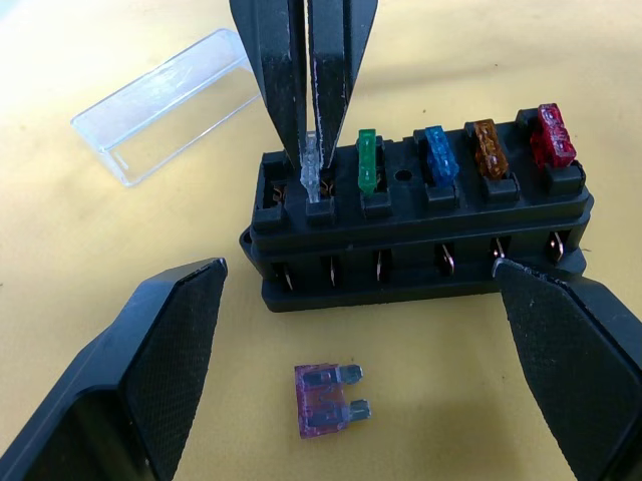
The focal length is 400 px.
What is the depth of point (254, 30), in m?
0.091
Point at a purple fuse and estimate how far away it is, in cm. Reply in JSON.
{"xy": [324, 411], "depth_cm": 10.3}
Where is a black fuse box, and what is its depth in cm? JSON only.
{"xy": [415, 239], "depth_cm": 10.9}
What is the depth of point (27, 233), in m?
0.175
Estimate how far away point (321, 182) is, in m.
0.116
